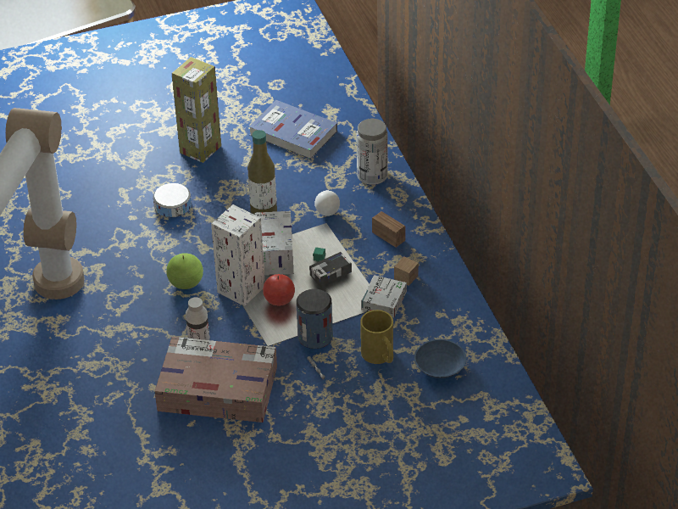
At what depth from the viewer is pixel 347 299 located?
387.2 centimetres

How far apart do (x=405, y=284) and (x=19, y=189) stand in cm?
94.9

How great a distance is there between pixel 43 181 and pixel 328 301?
63.2 cm

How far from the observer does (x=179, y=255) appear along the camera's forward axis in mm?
3879

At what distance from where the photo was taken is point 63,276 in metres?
3.878

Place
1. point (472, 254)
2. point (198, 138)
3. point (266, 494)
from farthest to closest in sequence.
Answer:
point (472, 254) > point (198, 138) > point (266, 494)

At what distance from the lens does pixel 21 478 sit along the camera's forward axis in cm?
352.7

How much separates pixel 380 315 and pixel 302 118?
73.7cm

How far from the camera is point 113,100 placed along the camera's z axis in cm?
439.0

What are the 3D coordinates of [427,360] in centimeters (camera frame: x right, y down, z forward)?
(18.3, 22.0, 373.1)

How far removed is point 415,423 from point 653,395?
47.9 cm

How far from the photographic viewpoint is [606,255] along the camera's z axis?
12.068 feet

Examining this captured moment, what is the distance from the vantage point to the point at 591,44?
5.216 metres

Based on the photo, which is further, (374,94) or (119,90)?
(374,94)

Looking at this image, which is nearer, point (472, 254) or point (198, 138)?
point (198, 138)

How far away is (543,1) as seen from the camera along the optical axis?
19.576 feet

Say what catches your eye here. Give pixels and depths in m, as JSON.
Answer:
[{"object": "box", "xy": [384, 295], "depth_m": 3.836}, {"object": "bowl", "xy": [440, 358], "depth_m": 3.736}]

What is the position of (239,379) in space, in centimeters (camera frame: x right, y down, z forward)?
(-20.0, 25.1, 362.6)
